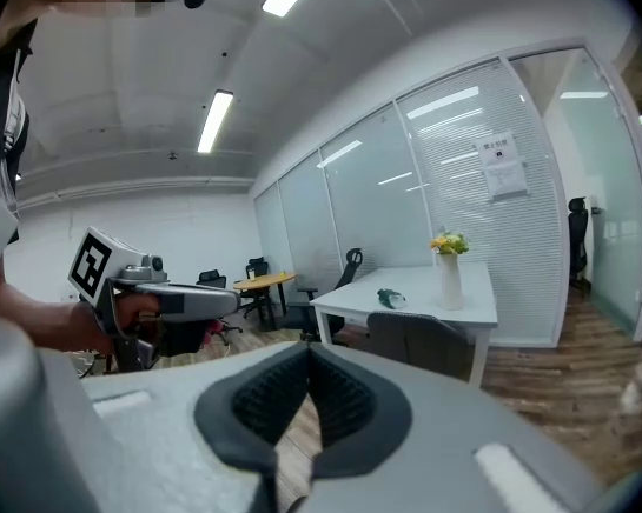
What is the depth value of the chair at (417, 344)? Estimated at 0.6 meters.
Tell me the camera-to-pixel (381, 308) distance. Roughly 0.8 meters from the viewpoint.
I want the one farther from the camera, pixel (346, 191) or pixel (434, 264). My answer is pixel (346, 191).
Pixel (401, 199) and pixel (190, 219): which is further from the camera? Pixel (190, 219) is more distant.
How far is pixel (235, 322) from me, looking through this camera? Maybe 2.8 meters.
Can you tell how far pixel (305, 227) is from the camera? It's about 2.6 meters away.
